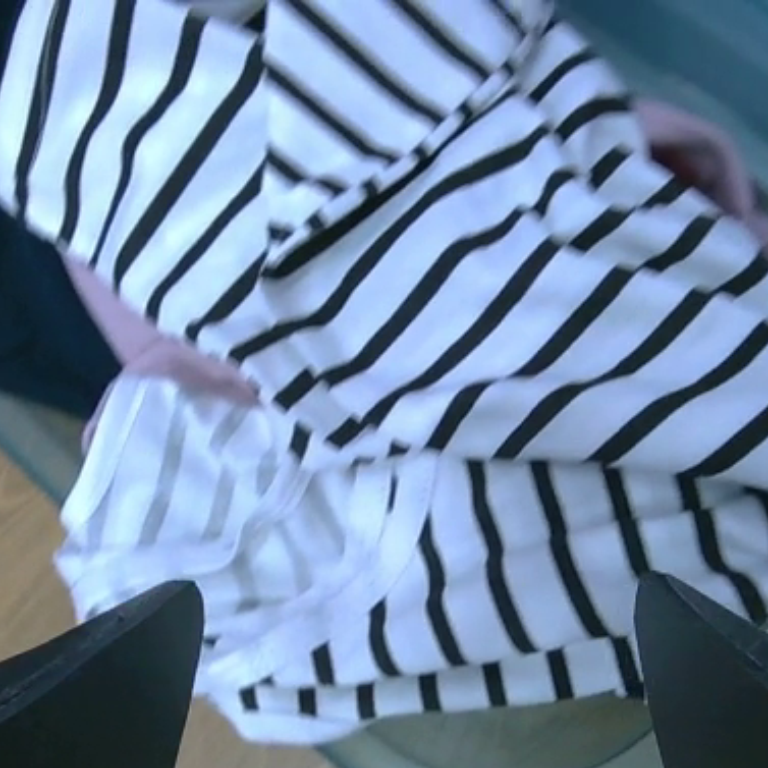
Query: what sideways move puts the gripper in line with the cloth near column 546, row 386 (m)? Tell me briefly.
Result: Close to 0.032 m to the right.
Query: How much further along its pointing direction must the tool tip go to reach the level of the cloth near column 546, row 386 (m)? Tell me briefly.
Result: Something like 0.071 m.
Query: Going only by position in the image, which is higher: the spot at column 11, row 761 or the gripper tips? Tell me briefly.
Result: In the image, the gripper tips appear higher than the spot at column 11, row 761.
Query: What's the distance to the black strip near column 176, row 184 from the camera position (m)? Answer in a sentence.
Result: That's 0.229 m.
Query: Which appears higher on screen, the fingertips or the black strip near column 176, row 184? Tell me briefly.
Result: The black strip near column 176, row 184 is higher in the picture.
